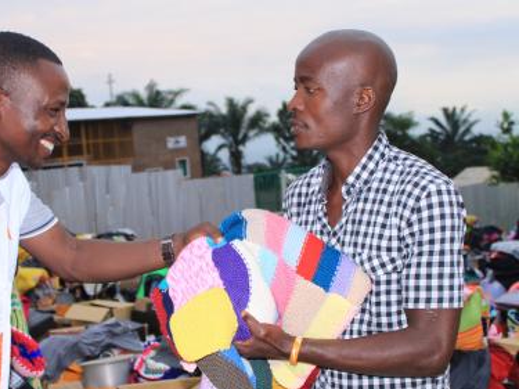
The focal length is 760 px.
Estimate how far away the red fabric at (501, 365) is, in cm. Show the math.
Endpoints: (498, 345), (502, 382)
Physical size ~ 21.1 cm
Size in pixels = sqrt((502 - 498)**2 + (382 - 345)**2) = 37 px
Distance = focal length * physical size / size in pixels = 760 * 21.1 / 37 = 433.4 cm
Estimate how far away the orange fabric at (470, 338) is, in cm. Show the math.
Endpoints: (455, 343), (486, 343)
Physical size ~ 14.6 cm
Size in pixels = 486 - 455 = 31 px
Distance = focal length * physical size / size in pixels = 760 * 14.6 / 31 = 357.9 cm
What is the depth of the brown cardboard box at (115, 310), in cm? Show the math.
Endpoints: (91, 302), (133, 309)
Physical size ~ 38.1 cm
Size in pixels = sqrt((133 - 91)**2 + (309 - 302)**2) = 43 px
Distance = focal length * physical size / size in pixels = 760 * 38.1 / 43 = 673.4 cm
